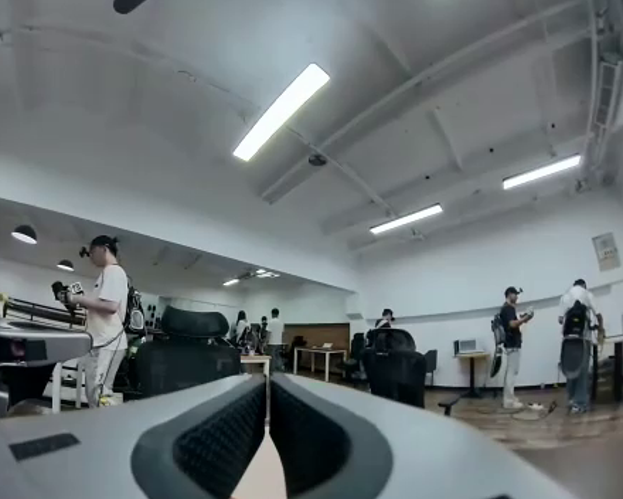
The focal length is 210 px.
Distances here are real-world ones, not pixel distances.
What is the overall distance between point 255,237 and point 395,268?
10.310 ft

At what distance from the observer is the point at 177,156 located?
2745mm

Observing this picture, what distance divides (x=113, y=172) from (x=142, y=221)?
2.760ft

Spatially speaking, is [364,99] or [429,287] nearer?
[364,99]

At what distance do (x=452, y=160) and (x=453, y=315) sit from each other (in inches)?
106.56

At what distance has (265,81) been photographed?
2.06 metres

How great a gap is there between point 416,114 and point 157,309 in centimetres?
575.7

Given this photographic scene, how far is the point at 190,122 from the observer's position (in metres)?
2.39

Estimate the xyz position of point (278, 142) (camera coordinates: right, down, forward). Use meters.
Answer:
(-0.420, -1.502, 2.832)

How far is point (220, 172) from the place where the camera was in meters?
3.24

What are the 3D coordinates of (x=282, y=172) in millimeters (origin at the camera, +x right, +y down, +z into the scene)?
(-439, -1254, 3368)

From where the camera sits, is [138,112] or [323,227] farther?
[323,227]

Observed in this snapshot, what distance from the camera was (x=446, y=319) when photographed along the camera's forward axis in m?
3.81

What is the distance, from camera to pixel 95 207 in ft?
5.82

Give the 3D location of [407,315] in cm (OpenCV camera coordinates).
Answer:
(204.7, 133.8, 432.6)

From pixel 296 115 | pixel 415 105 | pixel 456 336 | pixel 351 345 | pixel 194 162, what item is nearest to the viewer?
pixel 415 105

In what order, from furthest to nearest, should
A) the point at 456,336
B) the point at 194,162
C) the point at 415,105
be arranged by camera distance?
the point at 456,336
the point at 194,162
the point at 415,105

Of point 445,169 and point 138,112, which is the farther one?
point 445,169

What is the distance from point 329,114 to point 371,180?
136.1cm

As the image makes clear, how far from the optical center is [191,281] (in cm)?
470.5

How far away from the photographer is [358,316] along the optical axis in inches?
195.80

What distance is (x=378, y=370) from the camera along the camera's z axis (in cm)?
131.7

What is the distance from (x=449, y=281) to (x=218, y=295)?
5180mm
